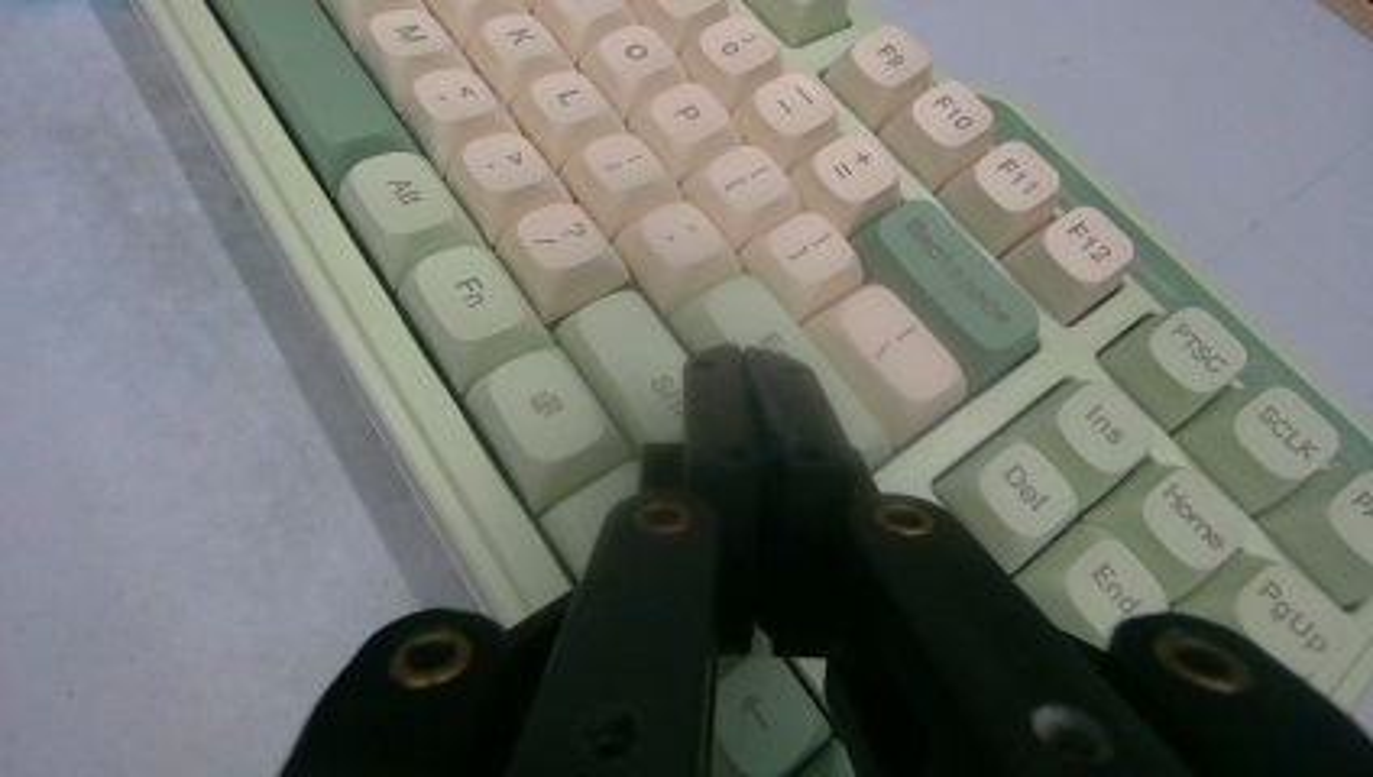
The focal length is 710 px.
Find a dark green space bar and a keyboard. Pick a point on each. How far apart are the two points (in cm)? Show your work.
Dark green space bar: at (335, 114), depth: about 12.6 cm
Keyboard: at (578, 189), depth: about 13.0 cm
Gap in the image plane: about 4.5 cm
Depth gap = 13.0 - 12.6 = 0.4 cm
Total distance = sqrt(gap in the image plane^2 + depth gap^2) = sqrt(4.5^2 + 0.4^2) = 4.5 cm
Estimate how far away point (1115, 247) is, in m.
0.131
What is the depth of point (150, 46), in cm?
16.1
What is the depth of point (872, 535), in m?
0.068
